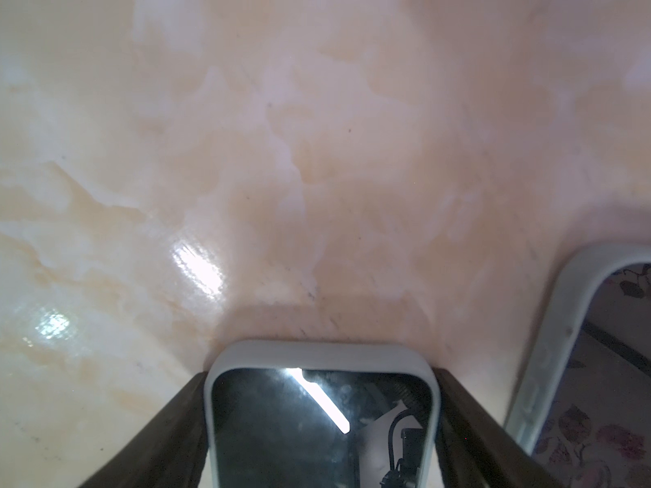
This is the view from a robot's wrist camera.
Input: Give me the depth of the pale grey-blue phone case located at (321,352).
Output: Around 0.09 m.
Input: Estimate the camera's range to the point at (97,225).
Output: It's 0.08 m away.
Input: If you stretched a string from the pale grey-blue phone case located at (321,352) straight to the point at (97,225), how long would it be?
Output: That's roughly 0.08 m.
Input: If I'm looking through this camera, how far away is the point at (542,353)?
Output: Approximately 0.09 m.
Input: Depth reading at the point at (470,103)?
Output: 0.07 m or so.
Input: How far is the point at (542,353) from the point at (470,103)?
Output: Somewhere around 0.08 m.
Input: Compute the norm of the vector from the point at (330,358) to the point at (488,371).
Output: roughly 0.06 m
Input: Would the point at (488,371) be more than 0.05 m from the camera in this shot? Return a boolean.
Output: True
